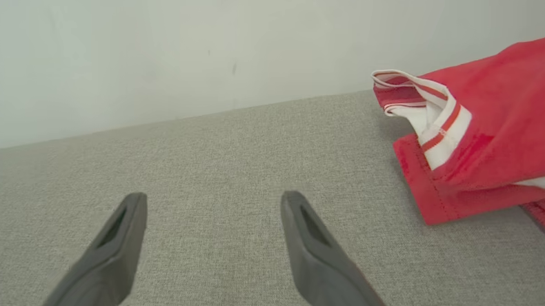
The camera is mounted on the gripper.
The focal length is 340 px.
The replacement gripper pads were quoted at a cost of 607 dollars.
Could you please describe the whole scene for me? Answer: A piece of red fabric with white striped trim lies bunched up at the right side of a grey, woven-looking surface. A plain pale wall or panel runs along the back. Two dark gripper fingers reach in from the bottom of the view, with nothing between them.
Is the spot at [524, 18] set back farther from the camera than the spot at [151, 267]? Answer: Yes
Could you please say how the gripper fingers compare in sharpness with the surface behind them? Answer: The fingers look blurrier.
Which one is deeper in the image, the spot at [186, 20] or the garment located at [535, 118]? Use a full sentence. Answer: Comparing the garment located at [535, 118] with the spot at [186, 20], the object at greater depth is the spot at [186, 20].
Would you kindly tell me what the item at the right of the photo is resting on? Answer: The red and white fabric is resting on the grey textured surface.
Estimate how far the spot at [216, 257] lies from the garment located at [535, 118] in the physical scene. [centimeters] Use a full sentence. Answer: Measured point to point, the garment located at [535, 118] and the spot at [216, 257] are 18.6 cm apart.
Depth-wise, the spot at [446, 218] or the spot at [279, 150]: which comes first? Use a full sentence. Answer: Of the spot at [446, 218] and the spot at [279, 150], nearest the camera position is the spot at [446, 218].
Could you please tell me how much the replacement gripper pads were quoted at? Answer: The replacement gripper pads were quoted at 607 dollars.
